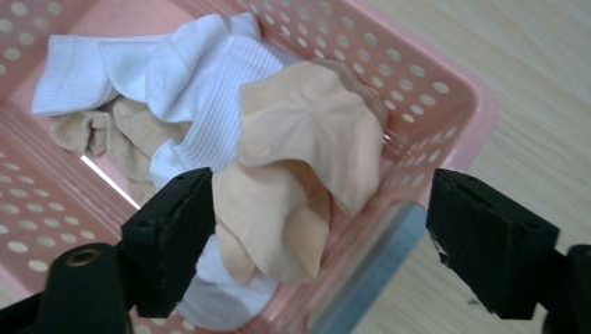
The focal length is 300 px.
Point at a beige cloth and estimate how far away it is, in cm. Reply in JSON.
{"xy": [314, 116], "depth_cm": 18.1}
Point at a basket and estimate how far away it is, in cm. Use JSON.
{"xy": [64, 210], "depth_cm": 20.4}
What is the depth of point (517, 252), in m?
0.06
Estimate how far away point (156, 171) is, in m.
0.20
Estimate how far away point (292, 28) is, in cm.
20.8
